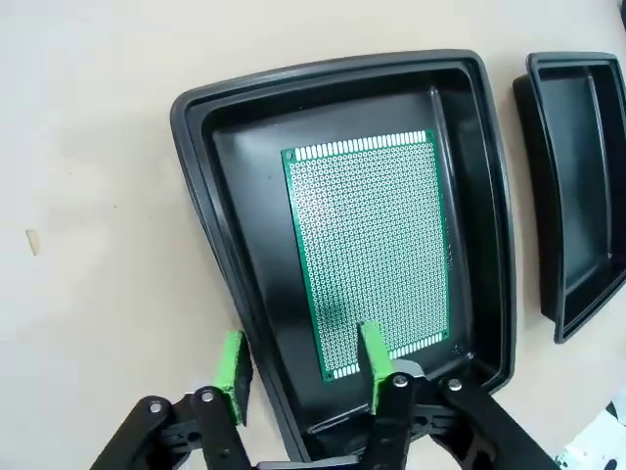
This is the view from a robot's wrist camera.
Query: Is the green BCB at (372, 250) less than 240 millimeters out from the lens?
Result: Yes.
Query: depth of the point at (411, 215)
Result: 173 millimeters.
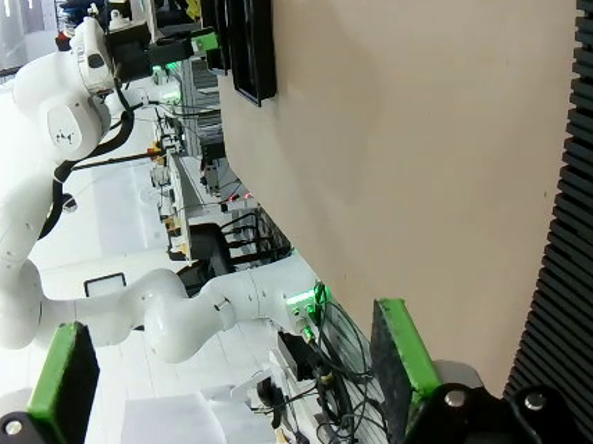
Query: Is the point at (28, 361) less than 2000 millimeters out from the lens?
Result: No.
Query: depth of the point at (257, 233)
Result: 3834 millimeters.
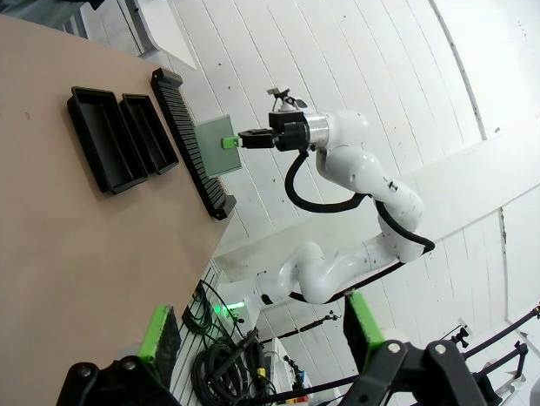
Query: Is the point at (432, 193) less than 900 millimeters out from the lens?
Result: No.
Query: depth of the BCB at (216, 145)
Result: 627 millimeters.
